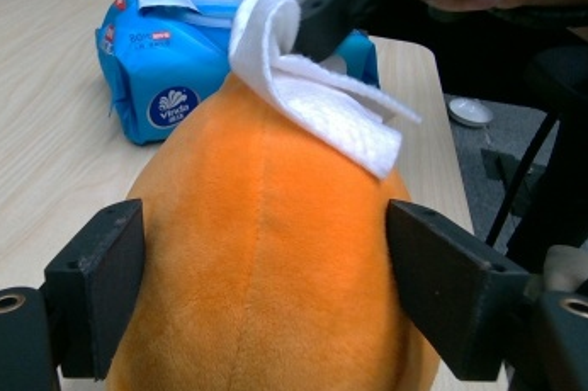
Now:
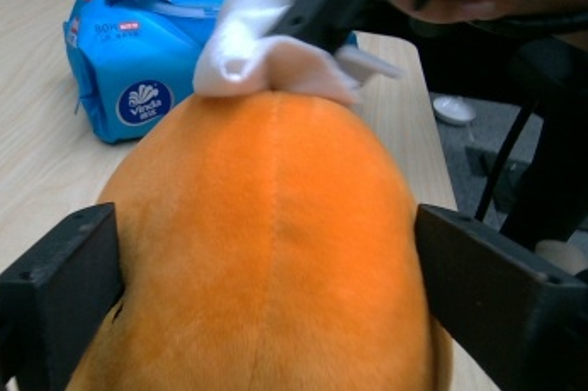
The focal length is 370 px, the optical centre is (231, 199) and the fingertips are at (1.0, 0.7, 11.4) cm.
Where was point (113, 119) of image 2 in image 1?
[143, 122]
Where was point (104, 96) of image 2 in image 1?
[136, 100]
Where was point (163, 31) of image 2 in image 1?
[193, 40]
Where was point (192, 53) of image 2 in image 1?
[220, 61]
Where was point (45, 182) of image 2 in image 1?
[80, 180]
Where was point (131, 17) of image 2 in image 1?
[163, 27]
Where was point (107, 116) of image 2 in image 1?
[138, 119]
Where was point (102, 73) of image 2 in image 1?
[136, 80]
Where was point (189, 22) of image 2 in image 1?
[218, 32]
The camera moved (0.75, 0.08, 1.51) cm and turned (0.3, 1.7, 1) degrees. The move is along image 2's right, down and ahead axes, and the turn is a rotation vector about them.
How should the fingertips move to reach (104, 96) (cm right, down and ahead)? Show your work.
Match in image 1: (136, 100)
Lens distortion: small
Corrected for the turn = (136, 100) rotated by (-0.3, -1.7, -1) degrees = (123, 103)
Parallax in x = 123 − 104 = 19 px
Pixels from centre = 123 − 231 = -108 px
Depth = (focal length × move right − pixels from centre × move ahead) / parallax = (370 × 0.75 − (-108) × 1.51) / 19 = (277.5 − (-163.08)) / 19 = 440.58 / 19 = 23.2 cm
Right of the camera = (x − centre x) × depth / focal length = (104 − 231) × 23.2 / 370 = -8.0 cm
Down from the camera = (y − centre y) × depth / focal length = (96 − 199) × 23.2 / 370 = -6.5 cm
From the fingertips = (right, down, depth) − fingertips = (-8.0, -6.5, 23.2) − (1.0, 0.7, 11.4) = (-9.0, -7.2, 11.8) cm
If I closed now, would that point be between the fingertips? no
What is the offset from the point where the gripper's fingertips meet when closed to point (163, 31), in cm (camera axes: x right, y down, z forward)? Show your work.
Match in image 1: (193, 40)
Lens distortion: small
Corrected for the turn = (193, 40) rotated by (-0.3, -1.7, -1) degrees = (179, 43)
Parallax in x = 179 − 163 = 16 px
Pixels from centre = 179 − 231 = -52 px
Depth = (focal length × move right − pixels from centre × move ahead) / parallax = (370 × 0.75 − (-52) × 1.51) / 16 = (277.5 − (-78.52)) / 16 = 356.02 / 16 = 22.3 cm
Right of the camera = (x − centre x) × depth / focal length = (163 − 231) × 22.3 / 370 = -4.1 cm
Down from the camera = (y − centre y) × depth / focal length = (31 − 199) × 22.3 / 370 = -10.1 cm
From the fingertips = (right, down, depth) − fingertips = (-4.1, -10.1, 22.3) − (1.0, 0.7, 11.4) = (-5.1, -10.8, 10.9) cm
If I closed now, would that point be between the fingertips? no
